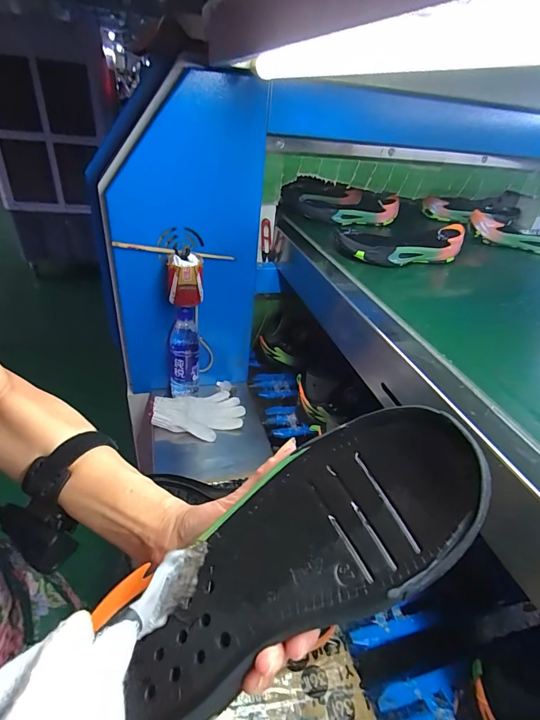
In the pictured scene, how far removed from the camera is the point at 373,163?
770 mm

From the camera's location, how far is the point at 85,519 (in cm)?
30.8

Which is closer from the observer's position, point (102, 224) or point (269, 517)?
point (269, 517)

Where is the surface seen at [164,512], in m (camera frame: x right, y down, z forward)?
(-0.080, 0.117, 0.290)

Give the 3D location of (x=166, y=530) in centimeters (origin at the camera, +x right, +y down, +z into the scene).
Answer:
(-7.6, 12.5, 28.0)

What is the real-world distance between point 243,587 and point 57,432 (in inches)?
8.26

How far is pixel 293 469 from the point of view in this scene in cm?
25.6

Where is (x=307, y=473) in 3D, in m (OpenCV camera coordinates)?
(0.025, 0.076, 0.254)

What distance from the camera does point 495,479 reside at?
676 millimetres

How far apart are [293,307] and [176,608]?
73.6 centimetres

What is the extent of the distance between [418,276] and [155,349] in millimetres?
558

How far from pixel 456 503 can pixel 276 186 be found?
69.6 centimetres

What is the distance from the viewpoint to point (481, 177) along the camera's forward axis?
0.840m

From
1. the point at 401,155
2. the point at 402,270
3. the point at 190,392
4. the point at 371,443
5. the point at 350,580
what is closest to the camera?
the point at 350,580

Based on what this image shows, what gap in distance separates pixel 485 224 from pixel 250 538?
2.779ft

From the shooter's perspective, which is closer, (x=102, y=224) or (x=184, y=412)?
(x=102, y=224)

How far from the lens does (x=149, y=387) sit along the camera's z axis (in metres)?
0.887

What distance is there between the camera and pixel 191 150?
78.7 cm

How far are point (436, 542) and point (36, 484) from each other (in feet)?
0.981

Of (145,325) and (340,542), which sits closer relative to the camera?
(340,542)

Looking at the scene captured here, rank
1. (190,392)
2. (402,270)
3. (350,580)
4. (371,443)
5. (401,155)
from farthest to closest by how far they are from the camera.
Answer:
(190,392)
(401,155)
(402,270)
(371,443)
(350,580)

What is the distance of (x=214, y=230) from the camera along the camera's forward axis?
0.922 m

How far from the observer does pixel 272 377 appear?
103.0 cm
